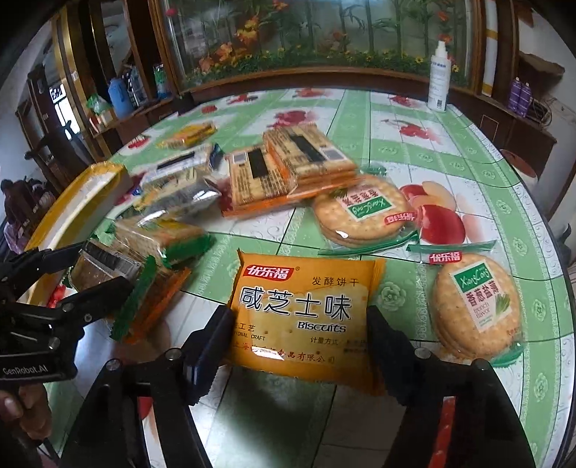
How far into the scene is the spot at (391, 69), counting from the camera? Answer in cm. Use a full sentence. The camera is separated from the spot at (391, 69) by 83.7 cm.
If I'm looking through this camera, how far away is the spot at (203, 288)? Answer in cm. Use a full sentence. The depth at the spot at (203, 288) is 15.0 cm.
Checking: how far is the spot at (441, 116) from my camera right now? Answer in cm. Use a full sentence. In this image, the depth of the spot at (441, 116) is roughly 33.6 cm.
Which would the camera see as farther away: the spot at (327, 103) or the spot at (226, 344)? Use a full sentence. From the camera's viewpoint, the farther of the spot at (327, 103) and the spot at (226, 344) is the spot at (327, 103).
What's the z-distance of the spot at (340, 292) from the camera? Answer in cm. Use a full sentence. In this image, the depth of the spot at (340, 292) is roughly 11.1 cm.
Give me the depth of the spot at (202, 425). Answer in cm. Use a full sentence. The camera sees the spot at (202, 425) at a depth of 8.7 cm.
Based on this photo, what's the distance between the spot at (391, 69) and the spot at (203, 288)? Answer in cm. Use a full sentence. The straight-line distance between the spot at (391, 69) and the spot at (203, 288) is 125.9 cm.
